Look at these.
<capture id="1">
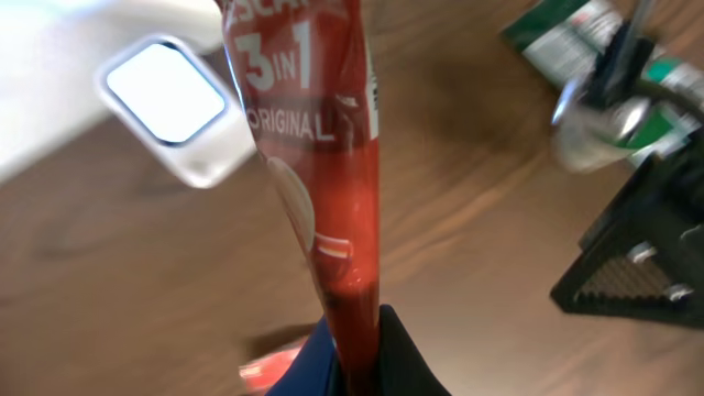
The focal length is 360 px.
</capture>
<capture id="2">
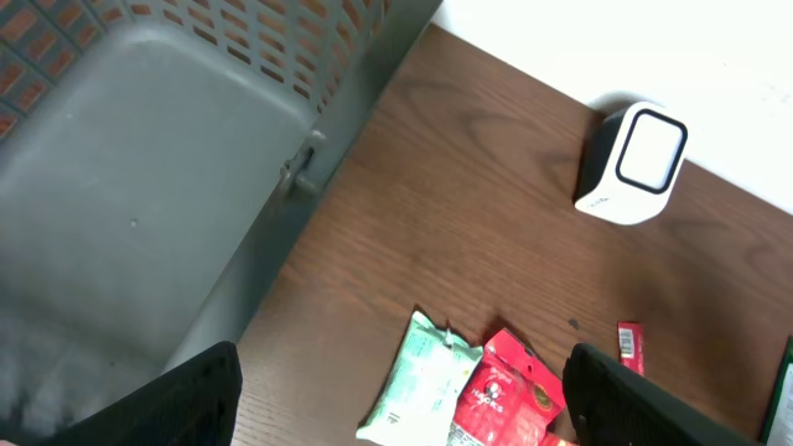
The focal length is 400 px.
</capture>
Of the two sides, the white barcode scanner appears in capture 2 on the right.
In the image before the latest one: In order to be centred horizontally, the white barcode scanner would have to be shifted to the right.
